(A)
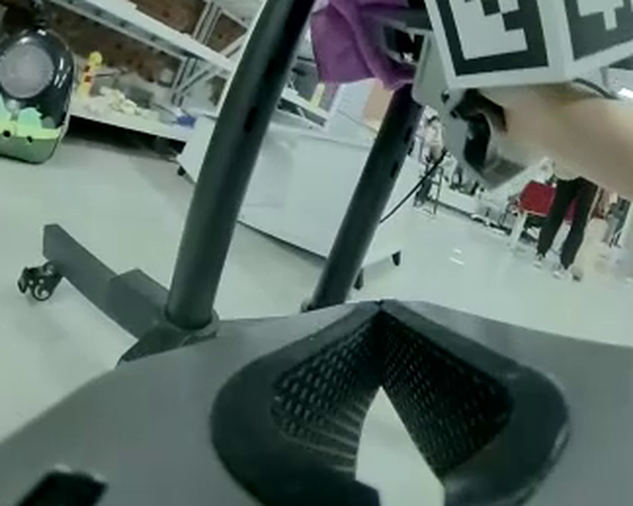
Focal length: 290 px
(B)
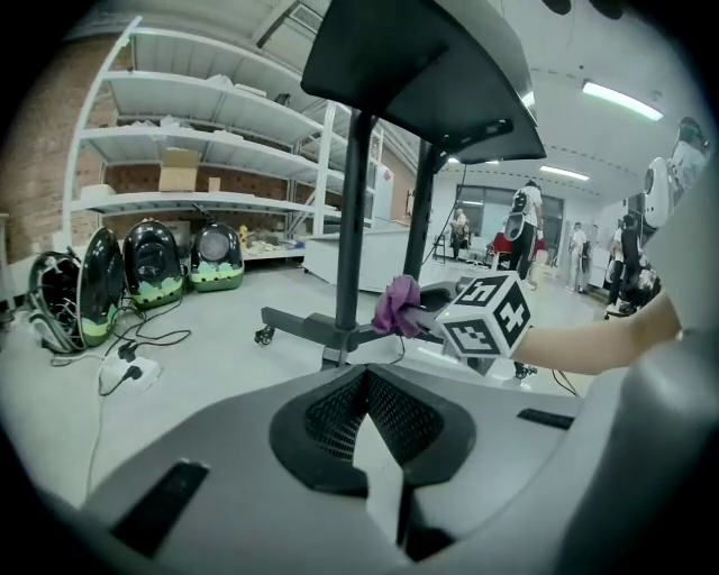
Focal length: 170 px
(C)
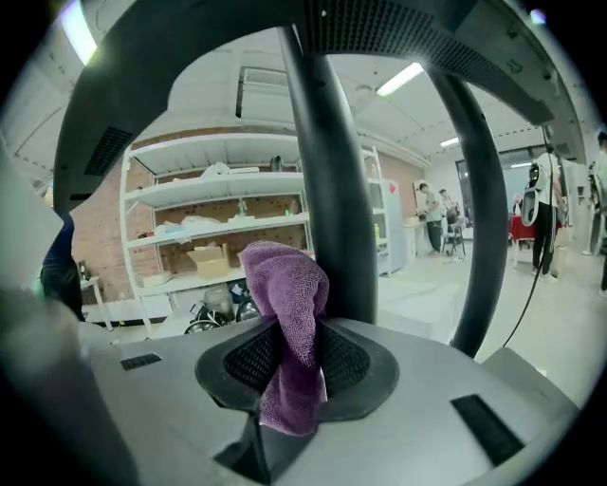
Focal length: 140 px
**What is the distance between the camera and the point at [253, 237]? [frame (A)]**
1018 mm

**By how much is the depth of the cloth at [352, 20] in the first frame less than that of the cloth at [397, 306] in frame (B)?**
90 mm

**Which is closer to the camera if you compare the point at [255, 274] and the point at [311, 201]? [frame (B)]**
the point at [255, 274]

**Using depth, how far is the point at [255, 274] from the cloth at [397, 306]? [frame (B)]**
1408 mm

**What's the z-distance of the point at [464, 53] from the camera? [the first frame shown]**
101 mm

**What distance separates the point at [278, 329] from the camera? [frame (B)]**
581 mm

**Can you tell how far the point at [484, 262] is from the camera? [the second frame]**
4402 mm

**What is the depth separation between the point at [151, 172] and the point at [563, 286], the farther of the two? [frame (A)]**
495 mm

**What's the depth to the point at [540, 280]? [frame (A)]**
1720 mm

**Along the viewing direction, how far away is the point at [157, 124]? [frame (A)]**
1285 mm

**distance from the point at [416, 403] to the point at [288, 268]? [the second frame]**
1714 mm

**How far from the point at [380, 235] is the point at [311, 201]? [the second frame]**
1130 mm

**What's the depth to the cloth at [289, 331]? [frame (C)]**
89 mm

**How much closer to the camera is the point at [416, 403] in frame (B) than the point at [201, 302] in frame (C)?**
937 mm

